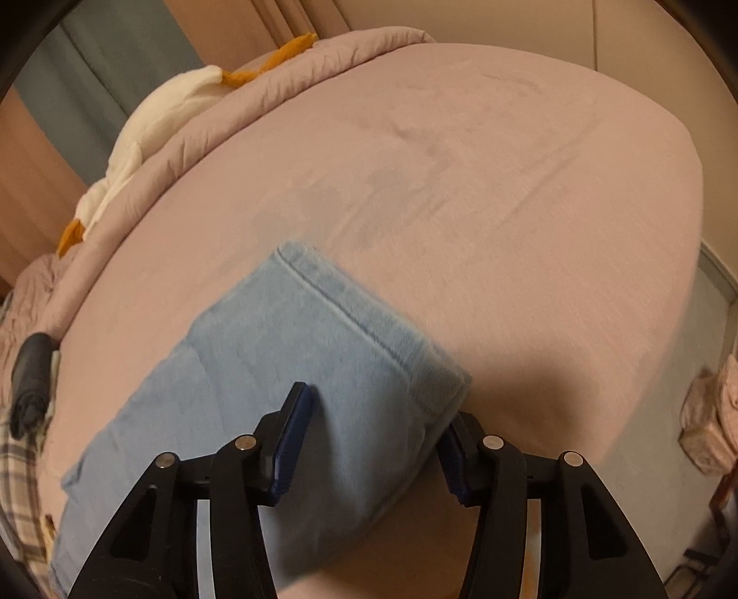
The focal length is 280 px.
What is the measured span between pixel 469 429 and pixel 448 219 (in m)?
0.11

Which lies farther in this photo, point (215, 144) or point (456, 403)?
point (215, 144)

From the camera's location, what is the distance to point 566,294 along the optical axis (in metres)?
0.11

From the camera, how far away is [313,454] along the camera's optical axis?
10.9 centimetres

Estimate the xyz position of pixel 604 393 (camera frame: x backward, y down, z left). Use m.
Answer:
(-0.086, 0.033, -0.100)

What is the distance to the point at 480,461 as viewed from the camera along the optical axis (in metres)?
0.07

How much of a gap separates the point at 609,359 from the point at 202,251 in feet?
1.02

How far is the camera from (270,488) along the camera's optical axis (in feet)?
0.21

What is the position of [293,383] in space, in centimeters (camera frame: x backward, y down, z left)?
(-12.7, 3.1, 3.5)

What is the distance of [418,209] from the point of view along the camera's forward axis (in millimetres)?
161

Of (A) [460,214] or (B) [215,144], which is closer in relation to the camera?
(A) [460,214]

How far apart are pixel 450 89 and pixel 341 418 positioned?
1.124 feet

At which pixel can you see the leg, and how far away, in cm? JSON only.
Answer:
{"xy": [350, 341], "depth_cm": 12.8}

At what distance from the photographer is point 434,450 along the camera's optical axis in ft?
0.34

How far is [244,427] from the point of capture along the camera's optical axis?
0.12 metres

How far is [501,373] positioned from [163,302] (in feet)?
0.92

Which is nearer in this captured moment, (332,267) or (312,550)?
(312,550)

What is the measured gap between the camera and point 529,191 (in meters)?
0.14

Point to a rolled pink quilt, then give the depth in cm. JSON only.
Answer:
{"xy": [286, 83], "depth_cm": 42.4}
